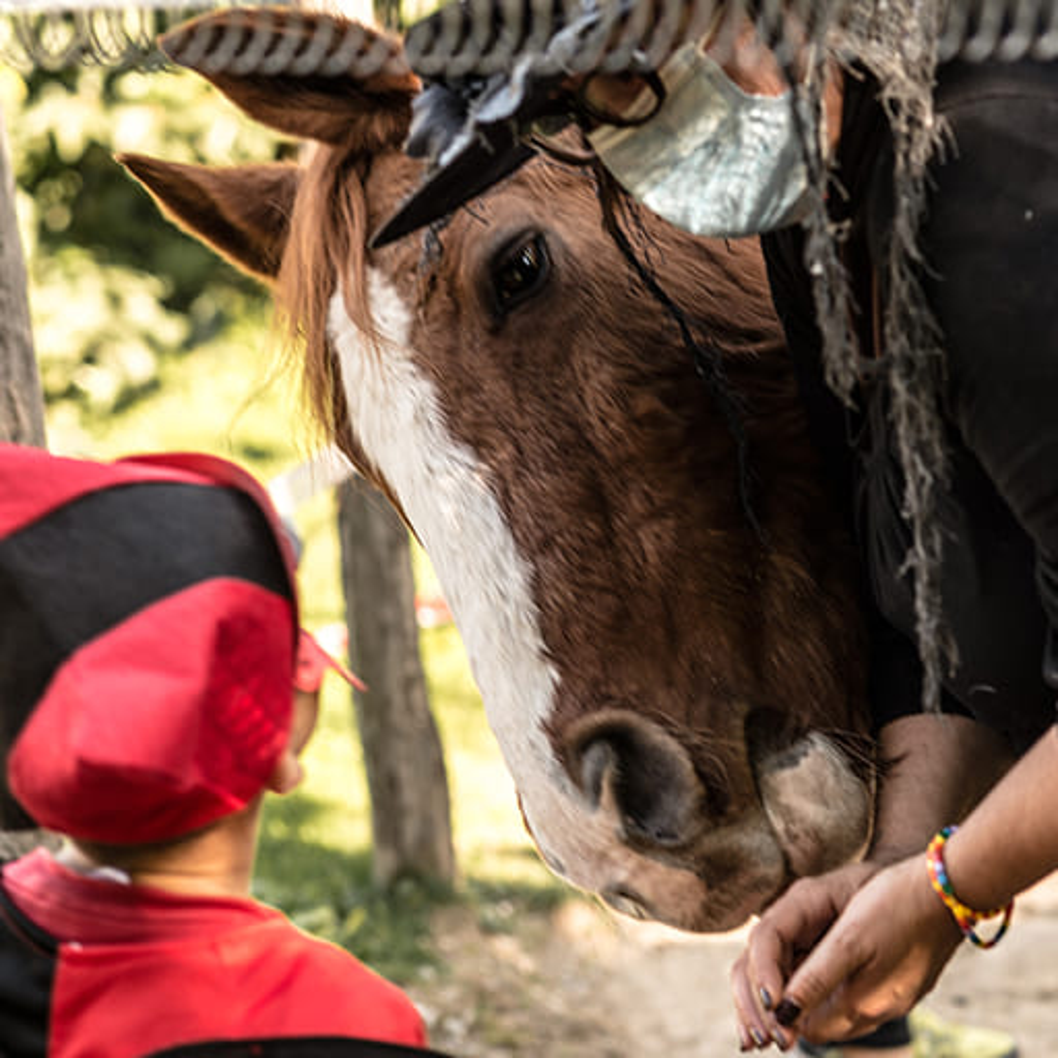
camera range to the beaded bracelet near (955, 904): 1.3 meters
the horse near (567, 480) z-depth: 1.4 meters
